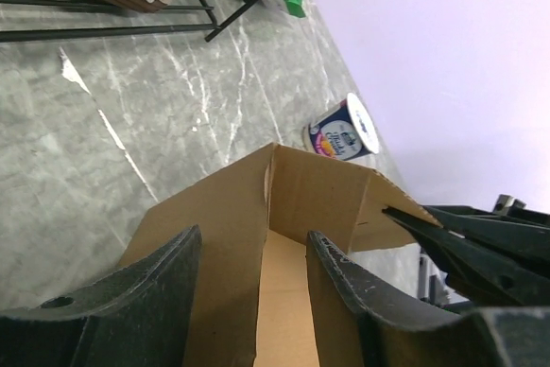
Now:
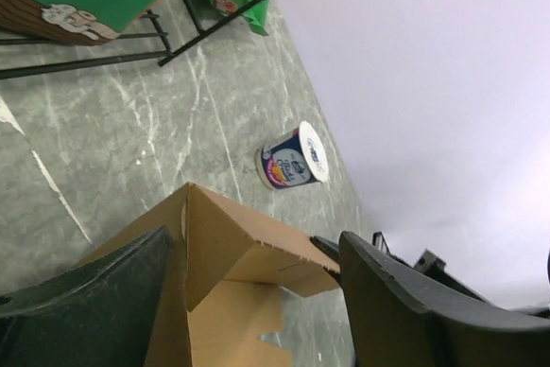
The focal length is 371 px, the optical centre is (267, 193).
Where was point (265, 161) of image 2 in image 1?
[313, 136]
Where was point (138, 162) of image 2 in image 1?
[194, 129]
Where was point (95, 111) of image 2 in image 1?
[152, 78]
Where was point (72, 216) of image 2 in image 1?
[138, 173]
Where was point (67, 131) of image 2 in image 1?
[128, 95]
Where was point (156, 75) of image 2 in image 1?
[204, 49]
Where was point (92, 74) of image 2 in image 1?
[146, 44]
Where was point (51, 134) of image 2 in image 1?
[114, 96]
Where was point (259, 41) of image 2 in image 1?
[295, 25]
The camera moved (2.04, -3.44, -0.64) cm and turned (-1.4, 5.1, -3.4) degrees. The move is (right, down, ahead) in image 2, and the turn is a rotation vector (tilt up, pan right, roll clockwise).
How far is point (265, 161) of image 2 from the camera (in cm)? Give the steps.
In image 1: (313, 136)
Lens distortion: small
Corrected for the turn = (313, 136) rotated by (1.4, -5.1, 3.4) degrees = (283, 129)
Shift in y = 129 - 161 = -32 px
Pixels from centre = 129 - 193 = -64 px
Depth = (focal length × move down - pixels from centre × move ahead) / shift = (371 × (-3.44) - (-64) × (-0.64)) / (-32) = (-1276.24 - 40.96) / (-32) = -1317.2 / (-32) = 41.2 cm
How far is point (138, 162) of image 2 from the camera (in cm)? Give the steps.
In image 1: (194, 129)
Lens distortion: small
Corrected for the turn = (194, 129) rotated by (1.4, -5.1, 3.4) degrees = (163, 113)
Shift in y = 113 - 162 = -49 px
Pixels from centre = 113 - 193 = -80 px
Depth = (focal length × move down - pixels from centre × move ahead) / shift = (371 × (-3.44) - (-80) × (-0.64)) / (-49) = (-1276.24 - 51.2) / (-49) = -1327.44 / (-49) = 27.1 cm
